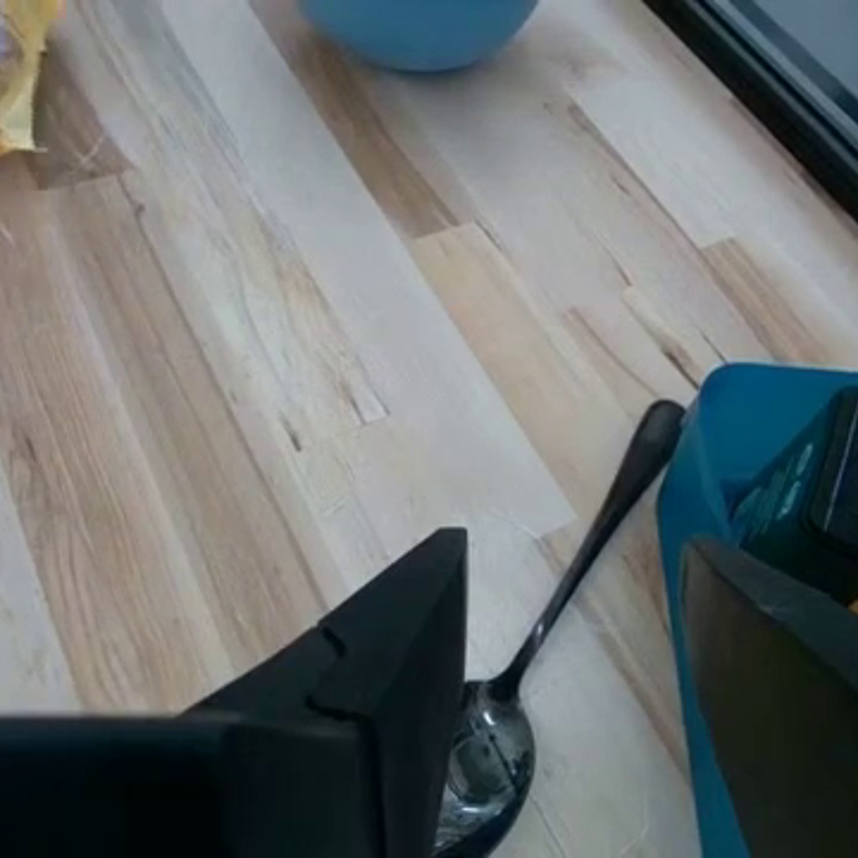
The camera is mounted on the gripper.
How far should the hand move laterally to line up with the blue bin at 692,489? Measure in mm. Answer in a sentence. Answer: The lateral move that lines the hand up with the blue bin at 692,489 is 50 mm to the right.
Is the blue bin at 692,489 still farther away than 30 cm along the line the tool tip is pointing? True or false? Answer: false
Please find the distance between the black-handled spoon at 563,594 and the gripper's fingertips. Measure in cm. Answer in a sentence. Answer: Right now, the black-handled spoon at 563,594 is 17.1 cm from the gripper tips.
